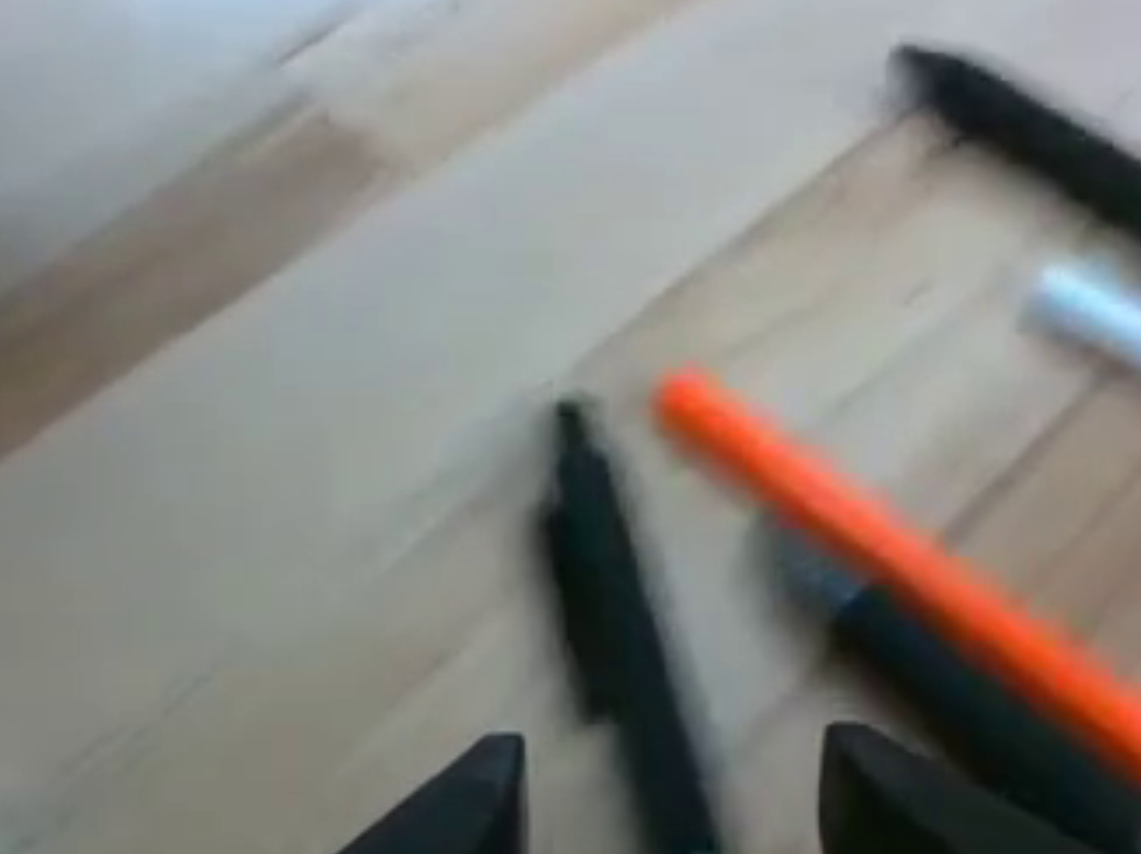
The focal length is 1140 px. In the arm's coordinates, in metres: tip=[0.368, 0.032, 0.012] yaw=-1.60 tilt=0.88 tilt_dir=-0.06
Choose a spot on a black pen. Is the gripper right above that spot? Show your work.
Black pen: at (617, 659)
Where the gripper would land: (648, 843)
Offset right in the picture ≈ -0.003 m
Offset up in the picture ≈ 0.023 m
Picture right, in the arm's axes = (cos(yaw), sin(yaw)) = (cos(-1.60), sin(-1.60)) = (-0.029, -1.000)
Picture up, in the arm's axes = (-sin(yaw), cos(yaw)) = (1.000, -0.029)
Move = offset right × picture right + offset up × picture up = -0.003 × (-0.029, -1.000) + 0.023 × (1.000, -0.029) = (0.023, 0.002) m
New position = tip + move = (0.368, 0.032) + (0.023, 0.002) = (0.391, 0.034) m
Length of the move = √(0.023² + 0.002²) = 0.023 m
Lined up (within 0.02 m)? 0.023 ≥ 0.02, so no
